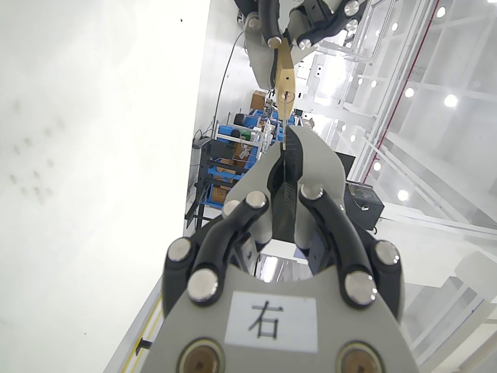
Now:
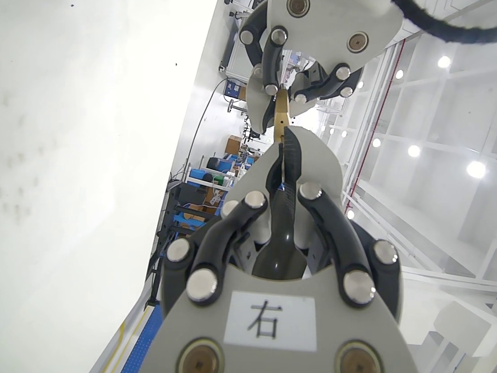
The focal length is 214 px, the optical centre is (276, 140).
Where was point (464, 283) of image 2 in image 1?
[490, 235]
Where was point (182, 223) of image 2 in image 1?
[215, 176]
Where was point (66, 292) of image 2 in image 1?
[106, 253]
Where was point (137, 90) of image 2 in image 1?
[142, 56]
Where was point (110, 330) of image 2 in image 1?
[153, 277]
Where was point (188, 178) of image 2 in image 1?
[217, 134]
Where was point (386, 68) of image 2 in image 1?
[425, 5]
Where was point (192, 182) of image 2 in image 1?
[221, 138]
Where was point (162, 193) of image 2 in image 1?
[187, 156]
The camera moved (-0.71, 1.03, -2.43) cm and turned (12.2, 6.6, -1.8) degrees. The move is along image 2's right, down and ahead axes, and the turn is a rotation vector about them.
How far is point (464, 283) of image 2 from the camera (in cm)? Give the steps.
In image 1: (490, 235)
Lens distortion: too large to triangulate
Estimated depth: about 350.2 cm
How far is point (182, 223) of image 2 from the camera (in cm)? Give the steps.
In image 1: (215, 176)
Lens distortion: small
With the camera's turn undone = (215, 176) rotated by (-12.2, -6.6, 1.8) degrees = (180, 226)
Shift in y = 226 - 223 = 3 px, too small to triangulate
Estimated depth: about 277.2 cm
